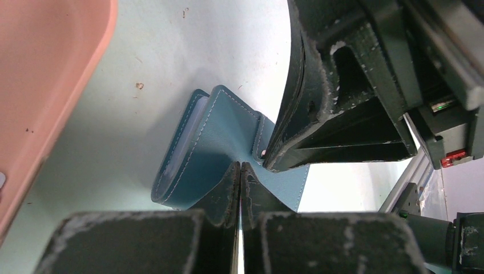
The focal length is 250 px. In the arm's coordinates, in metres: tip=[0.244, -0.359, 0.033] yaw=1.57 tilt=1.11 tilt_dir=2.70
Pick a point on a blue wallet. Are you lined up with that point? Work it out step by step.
Blue wallet: pixel (224, 131)
Spot straight below the gripper: (216, 165)
Gap right in the picture ≈ -0.010 m, after correcting for the viewing angle (in raw pixels, the point is right of the landing spot)
Gap up in the picture ≈ 0.022 m
Picture right, in the arm's axes = (cos(yaw), sin(yaw)) = (cos(1.57), sin(1.57)) = (0.001, 1.000)
Picture up, in the arm's axes = (-sin(yaw), cos(yaw)) = (-1.000, 0.001)
Move = gap right × picture right + gap up × picture up = -0.010 × (0.001, 1.000) + 0.022 × (-1.000, 0.001) = (-0.022, -0.010) m
New position = tip + move = (0.244, -0.359) + (-0.022, -0.010) = (0.222, -0.369) m
Distance to move = √((-0.022)² + (-0.010)²) = 0.024 m
Lined up (within 0.02 m)? 0.024 ≥ 0.02, so no
